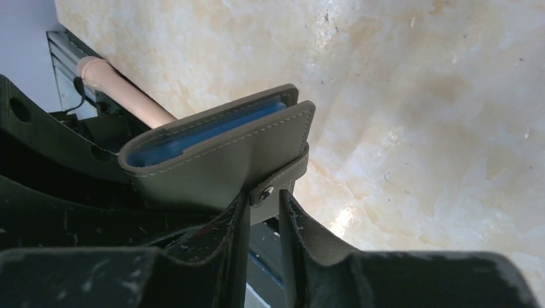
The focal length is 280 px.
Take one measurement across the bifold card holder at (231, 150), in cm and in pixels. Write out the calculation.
Actual span ≈ 7.4 cm
Edges: (142, 197), (306, 140)
Span in pixels = √((306 − 142)² + (197 − 140)²) = 174 px
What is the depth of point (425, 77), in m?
0.171
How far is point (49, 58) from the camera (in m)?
0.580
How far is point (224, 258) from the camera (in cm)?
6.4
